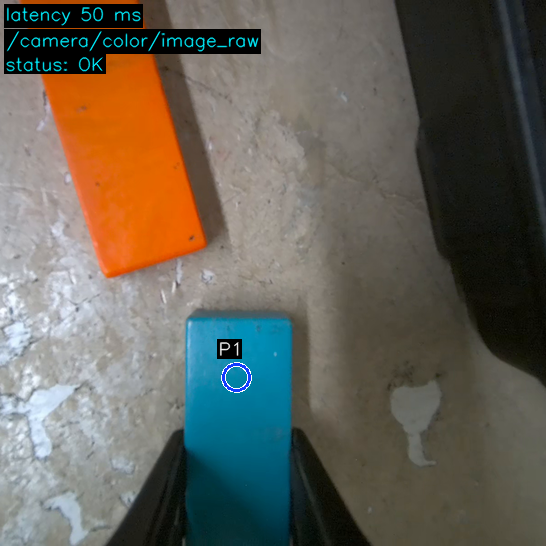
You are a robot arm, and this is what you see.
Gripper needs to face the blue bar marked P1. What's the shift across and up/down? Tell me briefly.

Roughly 0.0 centimetres to the right and 2.7 centimetres up.

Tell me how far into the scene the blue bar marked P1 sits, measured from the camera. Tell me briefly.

About 8.4 centimetres.

